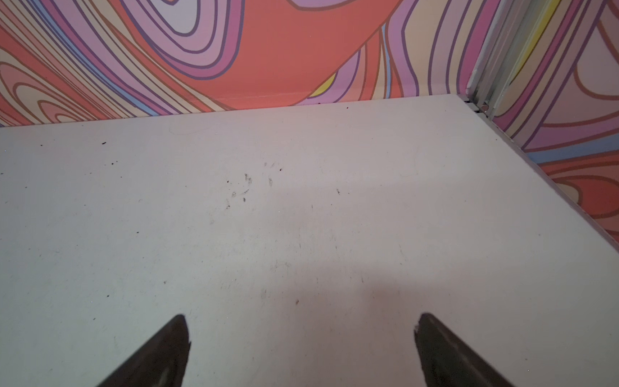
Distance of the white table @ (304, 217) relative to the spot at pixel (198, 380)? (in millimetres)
134 mm

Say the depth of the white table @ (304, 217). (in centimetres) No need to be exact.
23 cm

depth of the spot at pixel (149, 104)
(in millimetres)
403 mm

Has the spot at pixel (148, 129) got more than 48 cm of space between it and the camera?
no

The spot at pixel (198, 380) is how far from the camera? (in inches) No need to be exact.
6 in

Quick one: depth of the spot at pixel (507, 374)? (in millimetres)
146 mm

